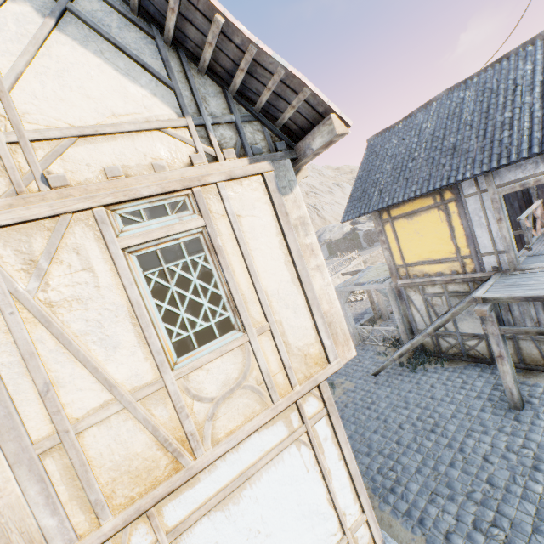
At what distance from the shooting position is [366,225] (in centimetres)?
4919

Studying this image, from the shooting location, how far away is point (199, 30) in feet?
9.77

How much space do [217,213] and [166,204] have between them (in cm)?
57

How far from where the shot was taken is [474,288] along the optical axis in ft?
27.4

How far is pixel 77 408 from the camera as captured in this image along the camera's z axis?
2.44 m

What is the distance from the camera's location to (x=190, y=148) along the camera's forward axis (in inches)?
128

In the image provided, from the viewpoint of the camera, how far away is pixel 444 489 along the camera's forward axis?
5656 mm

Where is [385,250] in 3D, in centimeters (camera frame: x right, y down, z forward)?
(429, -82, 1029)

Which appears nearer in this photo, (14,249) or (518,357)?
(14,249)

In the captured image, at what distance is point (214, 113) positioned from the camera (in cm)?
343

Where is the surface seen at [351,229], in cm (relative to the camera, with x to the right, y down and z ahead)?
(1493, -806, 5109)

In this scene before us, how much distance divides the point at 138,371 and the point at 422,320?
33.1 feet

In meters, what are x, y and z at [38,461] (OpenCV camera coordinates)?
(-1.94, 1.58, 2.26)

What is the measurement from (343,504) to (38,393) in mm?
4179

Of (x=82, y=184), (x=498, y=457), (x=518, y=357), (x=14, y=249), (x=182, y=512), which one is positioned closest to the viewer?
(x=14, y=249)

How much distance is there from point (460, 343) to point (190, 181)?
33.3 ft

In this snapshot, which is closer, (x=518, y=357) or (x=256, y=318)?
(x=256, y=318)

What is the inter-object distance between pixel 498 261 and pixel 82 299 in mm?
9622

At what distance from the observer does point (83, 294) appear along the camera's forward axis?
2535mm

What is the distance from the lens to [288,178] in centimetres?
376

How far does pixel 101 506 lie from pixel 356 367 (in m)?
10.4

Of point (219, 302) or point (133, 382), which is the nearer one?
point (133, 382)

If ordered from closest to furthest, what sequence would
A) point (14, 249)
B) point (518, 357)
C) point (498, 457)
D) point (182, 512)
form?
point (14, 249) < point (182, 512) < point (498, 457) < point (518, 357)
